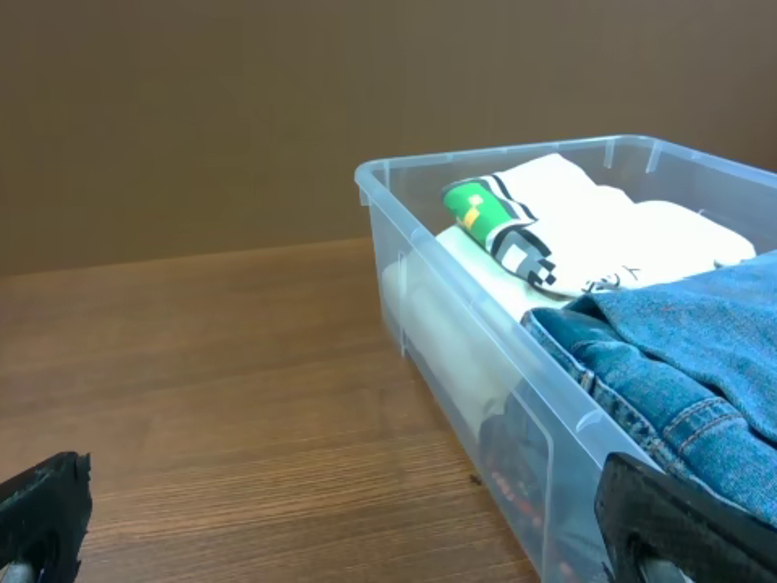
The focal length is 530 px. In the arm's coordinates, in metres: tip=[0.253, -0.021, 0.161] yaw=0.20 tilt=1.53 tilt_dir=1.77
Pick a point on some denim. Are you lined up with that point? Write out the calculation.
Denim: at (711, 355)
Spot straight below the gripper: below the picture
Error right in the picture ≈ 0.147 m
Error up in the picture ≈ 0.109 m
Picture right, in the arm's axes = (cos(yaw), sin(yaw)) = (cos(0.20), sin(0.20)) = (0.980, 0.199)
Picture up, in the arm's axes = (-sin(yaw), cos(yaw)) = (-0.199, 0.980)
Move = error right * picture right + error up * picture up = 0.147 * (0.980, 0.199) + 0.109 * (-0.199, 0.980) = (0.122, 0.136) m
Target = tip + move = (0.253, -0.021) + (0.122, 0.136) = (0.375, 0.115) m
Distance to move = sqrt(0.122^2 + 0.136^2) = 0.183 m
Lined up (within 0.02 m)? 0.183 >= 0.02, so no
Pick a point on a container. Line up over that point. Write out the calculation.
Container: at (543, 501)
Spot straight below the gripper: below the picture
Error right in the picture ≈ 0.079 m
Error up in the picture ≈ 0.087 m
Picture right, in the arm's axes = (cos(yaw), sin(yaw)) = (cos(0.20), sin(0.20)) = (0.980, 0.199)
Picture up, in the arm's axes = (-sin(yaw), cos(yaw)) = (-0.199, 0.980)
Move = error right * picture right + error up * picture up = 0.079 * (0.980, 0.199) + 0.087 * (-0.199, 0.980) = (0.060, 0.101) m
Target = tip + move = (0.253, -0.021) + (0.060, 0.101) = (0.313, 0.080) m
Distance to move = sqrt(0.060^2 + 0.101^2) = 0.117 m
Lined up to begin with (within 0.02 m)? 0.117 >= 0.02, so no
